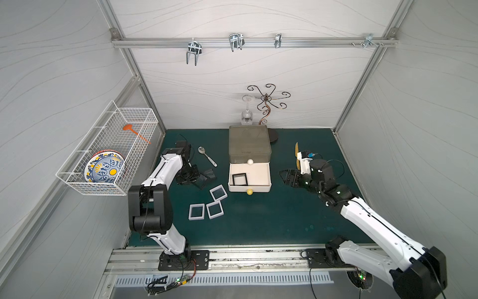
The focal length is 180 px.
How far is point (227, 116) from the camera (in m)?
1.190
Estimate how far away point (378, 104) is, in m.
0.903
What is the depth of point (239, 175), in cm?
90.2
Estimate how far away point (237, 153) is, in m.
0.851
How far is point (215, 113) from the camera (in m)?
1.180
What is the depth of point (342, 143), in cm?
122.9
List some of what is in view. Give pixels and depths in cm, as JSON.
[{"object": "three-tier drawer organizer", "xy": [250, 153], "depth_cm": 85.3}, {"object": "ornate metal cup stand", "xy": [263, 106], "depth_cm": 86.9}, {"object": "metal spoon", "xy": [201, 149], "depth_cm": 110.9}, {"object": "clear wine glass", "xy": [246, 115], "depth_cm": 97.1}]
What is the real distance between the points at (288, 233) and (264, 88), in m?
0.741
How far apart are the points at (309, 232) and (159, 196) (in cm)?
68.2
